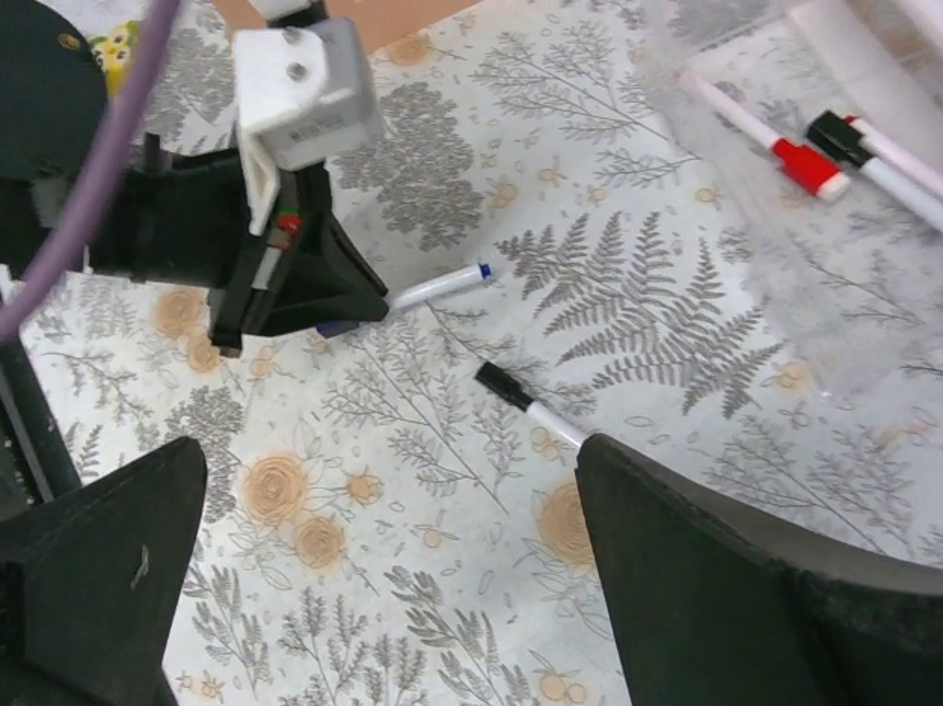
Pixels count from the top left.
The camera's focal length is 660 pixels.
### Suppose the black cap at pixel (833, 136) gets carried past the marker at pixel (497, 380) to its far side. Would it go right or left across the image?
left

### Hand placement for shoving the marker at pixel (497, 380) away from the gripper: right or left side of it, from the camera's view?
left

